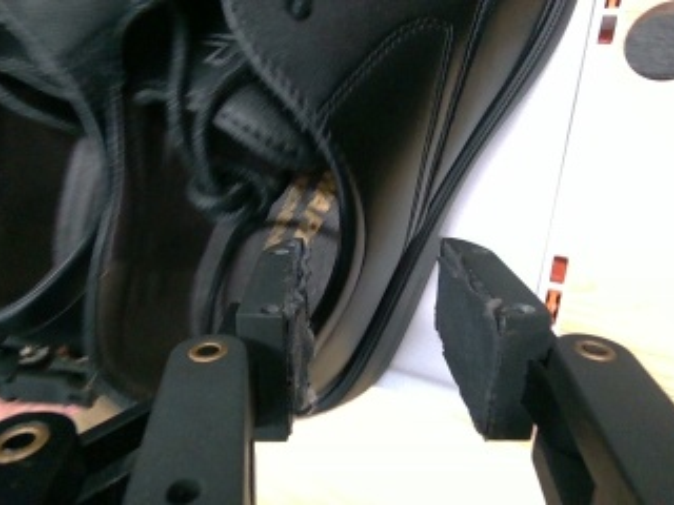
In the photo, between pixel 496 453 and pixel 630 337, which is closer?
pixel 630 337

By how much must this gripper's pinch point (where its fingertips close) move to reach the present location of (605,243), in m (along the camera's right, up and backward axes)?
(0.173, 0.013, -0.197)

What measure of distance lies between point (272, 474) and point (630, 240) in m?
0.353

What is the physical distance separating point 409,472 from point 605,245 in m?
0.228

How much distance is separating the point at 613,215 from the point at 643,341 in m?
0.086

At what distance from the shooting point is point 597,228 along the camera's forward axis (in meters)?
0.311

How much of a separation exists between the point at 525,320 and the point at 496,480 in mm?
325

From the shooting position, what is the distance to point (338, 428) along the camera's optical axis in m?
0.394

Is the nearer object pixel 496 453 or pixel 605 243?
pixel 605 243

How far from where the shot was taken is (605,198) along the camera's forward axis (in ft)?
1.012

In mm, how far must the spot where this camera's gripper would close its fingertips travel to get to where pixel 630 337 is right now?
272

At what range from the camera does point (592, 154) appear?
0.311 meters

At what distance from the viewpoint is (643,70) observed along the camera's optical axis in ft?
0.977

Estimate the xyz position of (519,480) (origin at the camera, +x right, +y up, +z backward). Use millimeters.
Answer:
(133, -167, -334)

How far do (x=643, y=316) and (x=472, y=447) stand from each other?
15.2 centimetres

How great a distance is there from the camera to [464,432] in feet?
1.146

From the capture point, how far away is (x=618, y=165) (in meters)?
0.305

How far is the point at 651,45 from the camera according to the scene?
29.6 centimetres

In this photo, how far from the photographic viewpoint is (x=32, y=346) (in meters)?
0.333

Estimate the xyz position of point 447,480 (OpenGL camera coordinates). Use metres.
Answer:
(0.086, -0.178, -0.355)

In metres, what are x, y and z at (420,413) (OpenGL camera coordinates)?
(0.066, -0.128, -0.364)

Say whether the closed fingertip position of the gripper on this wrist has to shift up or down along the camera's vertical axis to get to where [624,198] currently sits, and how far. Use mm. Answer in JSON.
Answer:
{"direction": "up", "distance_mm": 42}

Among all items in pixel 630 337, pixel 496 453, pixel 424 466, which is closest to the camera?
pixel 630 337

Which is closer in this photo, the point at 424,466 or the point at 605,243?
the point at 605,243

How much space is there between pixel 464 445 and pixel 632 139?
24.8 cm

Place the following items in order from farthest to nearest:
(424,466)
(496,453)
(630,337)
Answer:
(424,466) → (496,453) → (630,337)
